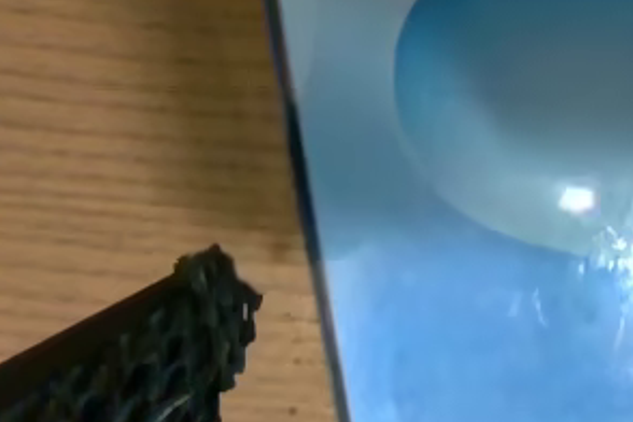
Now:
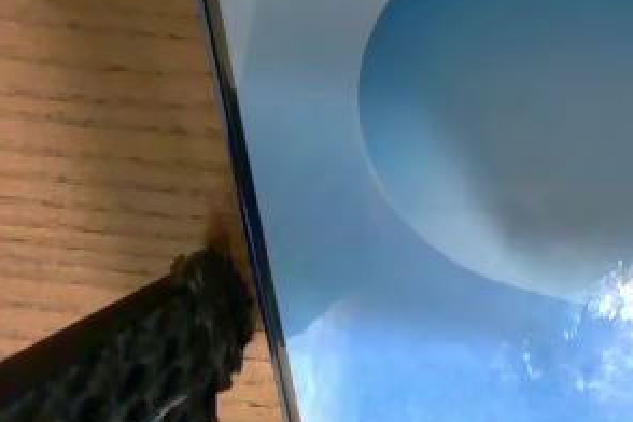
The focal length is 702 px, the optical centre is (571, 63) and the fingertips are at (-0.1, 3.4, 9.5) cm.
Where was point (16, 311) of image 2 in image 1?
[96, 279]
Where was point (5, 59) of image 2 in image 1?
[95, 55]
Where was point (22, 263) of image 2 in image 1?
[104, 235]
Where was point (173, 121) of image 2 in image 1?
[236, 106]
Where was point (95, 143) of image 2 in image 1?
[169, 126]
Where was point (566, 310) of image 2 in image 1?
[570, 261]
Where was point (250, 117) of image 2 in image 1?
[306, 97]
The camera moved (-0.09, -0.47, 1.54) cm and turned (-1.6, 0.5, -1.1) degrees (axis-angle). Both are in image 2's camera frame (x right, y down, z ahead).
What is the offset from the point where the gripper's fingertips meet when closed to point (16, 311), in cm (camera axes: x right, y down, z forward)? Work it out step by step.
In image 1: (96, 279)
Lens distortion: small
Without the rotation = (96, 279) rotated by (1.6, -0.5, 1.1) degrees = (87, 250)
Shift in x = 87 − 16 = 71 px
Pixels from centre = 87 − 571 = -484 px
Depth = (focal length × move right − pixels from centre × move ahead) ÷ shift = (702 × (-0.09) − (-484) × 1.54) ÷ 71 = (-63.18 − (-745.36)) ÷ 71 = 682.18 ÷ 71 = 9.6 cm
Right of the camera = (x − centre x) × depth ÷ focal length = (16 − 571) × 9.6 ÷ 702 = -7.6 cm
Down from the camera = (y − centre y) × depth ÷ focal length = (311 − 63) × 9.6 ÷ 702 = 3.4 cm
Offset = (right, down, depth) − fingertips = (-7.6, 3.4, 9.6) − (-0.1, 3.4, 9.5) = (-7.5, 0.0, 0.1) cm
Would closing now pinch that exact spot? no
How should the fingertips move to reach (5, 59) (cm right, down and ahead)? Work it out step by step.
In image 1: (95, 55)
Lens distortion: small
Without the rotation = (95, 55) rotated by (1.6, -0.5, 1.1) degrees = (86, 26)
Shift in x = 86 − 5 = 81 px
Pixels from centre = 86 − 571 = -485 px
Depth = (focal length × move right − pixels from centre × move ahead) ÷ shift = (702 × (-0.09) − (-485) × 1.54) ÷ 81 = (-63.18 − (-746.9)) ÷ 81 = 683.72 ÷ 81 = 8.4 cm
Right of the camera = (x − centre x) × depth ÷ focal length = (5 − 571) × 8.4 ÷ 702 = -6.8 cm
Down from the camera = (y − centre y) × depth ÷ focal length = (59 − 63) × 8.4 ÷ 702 = 0.0 cm
Offset = (right, down, depth) − fingertips = (-6.8, 0.0, 8.4) − (-0.1, 3.4, 9.5) = (-6.7, -3.4, -1.1) cm
Would closing now pinch that exact spot? no
